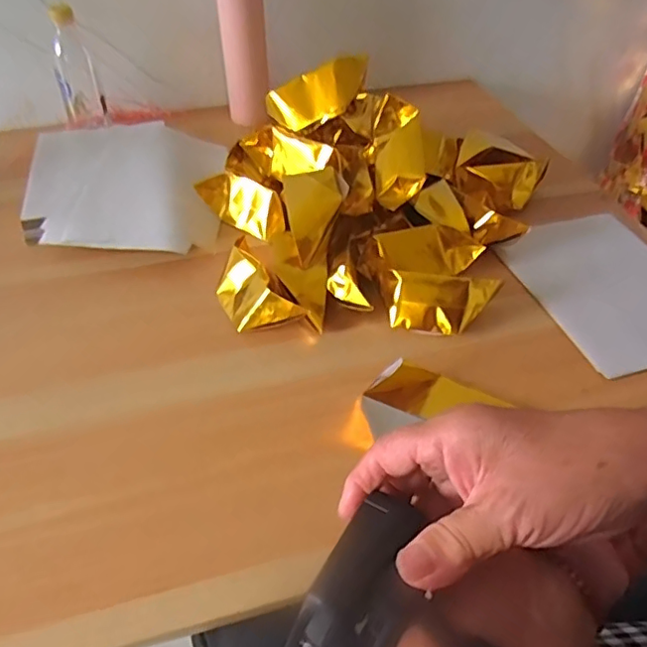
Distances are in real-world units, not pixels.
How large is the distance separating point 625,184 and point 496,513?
3.215ft

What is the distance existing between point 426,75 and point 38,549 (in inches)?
36.70

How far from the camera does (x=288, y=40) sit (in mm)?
886

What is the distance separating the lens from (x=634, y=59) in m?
1.068

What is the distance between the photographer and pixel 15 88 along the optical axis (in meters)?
0.796

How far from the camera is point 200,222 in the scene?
0.673 m

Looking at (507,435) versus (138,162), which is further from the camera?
(138,162)

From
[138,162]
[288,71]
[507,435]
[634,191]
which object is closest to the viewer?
[507,435]

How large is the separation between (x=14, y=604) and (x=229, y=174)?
0.467 m

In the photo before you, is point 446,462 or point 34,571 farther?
point 34,571

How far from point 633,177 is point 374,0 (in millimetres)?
540

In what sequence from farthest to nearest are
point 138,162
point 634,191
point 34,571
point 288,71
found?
point 634,191
point 288,71
point 138,162
point 34,571

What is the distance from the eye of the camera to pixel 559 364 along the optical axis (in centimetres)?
52.8

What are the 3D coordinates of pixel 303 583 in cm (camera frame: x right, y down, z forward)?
(-1.4, 17.4, 38.8)

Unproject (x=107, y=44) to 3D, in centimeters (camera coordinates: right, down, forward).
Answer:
(-29.8, -38.5, 80.2)

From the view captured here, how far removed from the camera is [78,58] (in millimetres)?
762

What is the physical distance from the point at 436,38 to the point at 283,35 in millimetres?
264

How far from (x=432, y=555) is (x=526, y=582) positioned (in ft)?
0.201

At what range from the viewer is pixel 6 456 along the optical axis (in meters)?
0.457

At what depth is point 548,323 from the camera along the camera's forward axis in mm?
567

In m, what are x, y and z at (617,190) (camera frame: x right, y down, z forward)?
(0.528, -0.240, 1.044)

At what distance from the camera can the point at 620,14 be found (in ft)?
3.135

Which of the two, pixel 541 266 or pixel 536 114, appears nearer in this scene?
pixel 541 266
